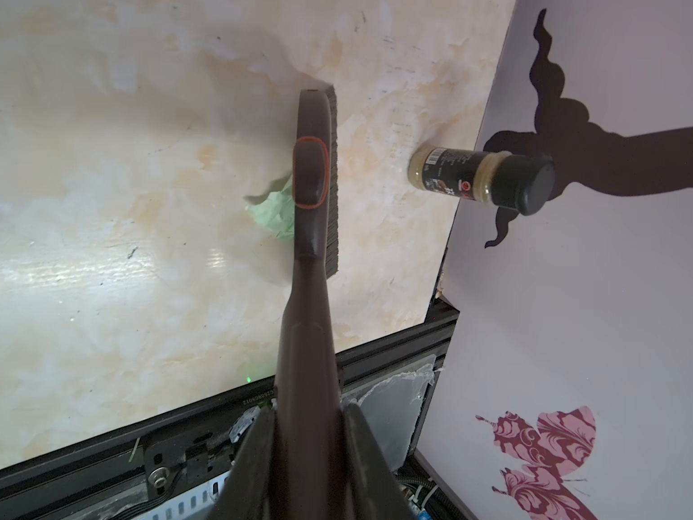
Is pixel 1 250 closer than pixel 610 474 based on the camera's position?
Yes

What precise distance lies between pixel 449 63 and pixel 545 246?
0.751 ft

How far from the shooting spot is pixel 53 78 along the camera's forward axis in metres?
0.124

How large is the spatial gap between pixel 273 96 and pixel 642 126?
0.342 m

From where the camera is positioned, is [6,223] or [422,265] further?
[422,265]

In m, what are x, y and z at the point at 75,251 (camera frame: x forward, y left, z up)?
(0.155, 0.156, 0.004)

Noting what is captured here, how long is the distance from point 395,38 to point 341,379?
31.0cm

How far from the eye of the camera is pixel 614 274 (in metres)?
0.345

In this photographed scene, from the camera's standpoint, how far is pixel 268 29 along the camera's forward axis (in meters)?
0.176

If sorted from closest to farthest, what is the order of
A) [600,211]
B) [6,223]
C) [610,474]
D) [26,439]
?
[6,223]
[26,439]
[600,211]
[610,474]

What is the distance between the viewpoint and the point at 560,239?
37.5cm

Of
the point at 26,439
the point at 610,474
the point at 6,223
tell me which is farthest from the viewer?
the point at 610,474

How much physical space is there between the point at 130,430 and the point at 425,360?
369 millimetres

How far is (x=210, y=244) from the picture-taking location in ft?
0.667

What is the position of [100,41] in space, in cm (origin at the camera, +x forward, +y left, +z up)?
(13.0, 12.1, 10.1)

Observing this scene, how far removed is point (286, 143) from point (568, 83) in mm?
324

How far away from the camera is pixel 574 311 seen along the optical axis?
14.77 inches

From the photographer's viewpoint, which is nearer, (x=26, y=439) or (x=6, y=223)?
(x=6, y=223)

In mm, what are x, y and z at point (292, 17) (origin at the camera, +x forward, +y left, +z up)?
(183, 35, 143)

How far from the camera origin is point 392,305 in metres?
0.368

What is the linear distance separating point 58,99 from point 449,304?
487 millimetres

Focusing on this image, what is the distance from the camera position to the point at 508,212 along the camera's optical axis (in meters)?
0.411

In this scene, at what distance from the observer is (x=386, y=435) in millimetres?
476
